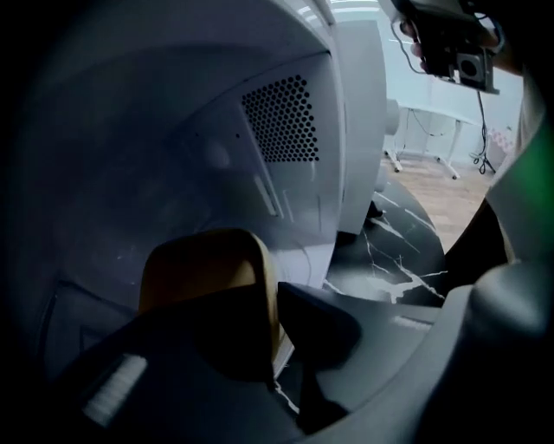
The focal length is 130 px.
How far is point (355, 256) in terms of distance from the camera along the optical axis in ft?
0.566

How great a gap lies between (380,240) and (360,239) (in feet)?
0.110

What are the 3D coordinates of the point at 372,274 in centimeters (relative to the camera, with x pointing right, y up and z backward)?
(13.2, -7.5, -14.9)

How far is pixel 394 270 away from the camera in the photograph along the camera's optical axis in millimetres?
140

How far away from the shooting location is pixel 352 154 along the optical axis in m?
0.102

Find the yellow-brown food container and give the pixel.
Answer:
[202,268]

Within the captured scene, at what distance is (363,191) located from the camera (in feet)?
0.422

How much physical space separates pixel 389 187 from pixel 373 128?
9.20 inches

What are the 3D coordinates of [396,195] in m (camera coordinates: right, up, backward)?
(0.254, 0.053, -0.219)

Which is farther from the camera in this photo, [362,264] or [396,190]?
[396,190]

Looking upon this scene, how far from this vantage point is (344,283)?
154 mm

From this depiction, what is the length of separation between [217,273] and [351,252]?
0.603ft

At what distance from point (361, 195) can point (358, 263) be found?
0.320 ft

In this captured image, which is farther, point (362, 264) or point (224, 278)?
point (362, 264)

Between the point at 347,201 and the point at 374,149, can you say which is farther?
the point at 347,201

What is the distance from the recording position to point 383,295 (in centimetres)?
12.8

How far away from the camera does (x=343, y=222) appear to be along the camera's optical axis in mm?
172

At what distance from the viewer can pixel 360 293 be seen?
13.9 centimetres
